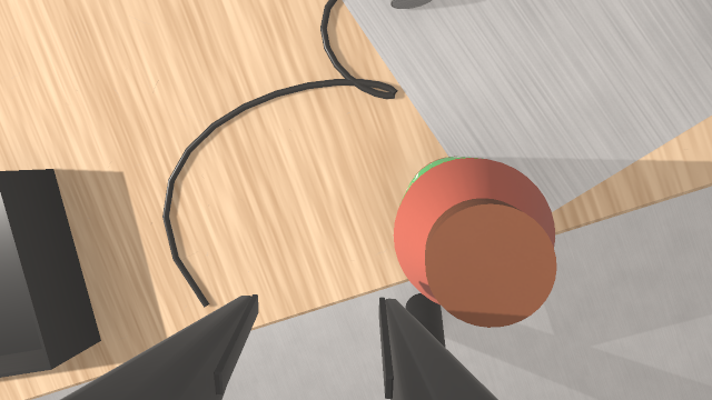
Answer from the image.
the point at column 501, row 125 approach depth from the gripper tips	110 millimeters
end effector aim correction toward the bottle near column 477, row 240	right 39 millimeters; up 22 millimeters
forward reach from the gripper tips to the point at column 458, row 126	113 millimeters
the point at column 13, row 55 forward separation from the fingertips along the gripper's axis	158 millimeters
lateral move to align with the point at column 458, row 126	right 61 millimeters
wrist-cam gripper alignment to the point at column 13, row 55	left 193 millimeters; up 71 millimeters
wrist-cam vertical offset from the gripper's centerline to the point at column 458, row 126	up 35 millimeters
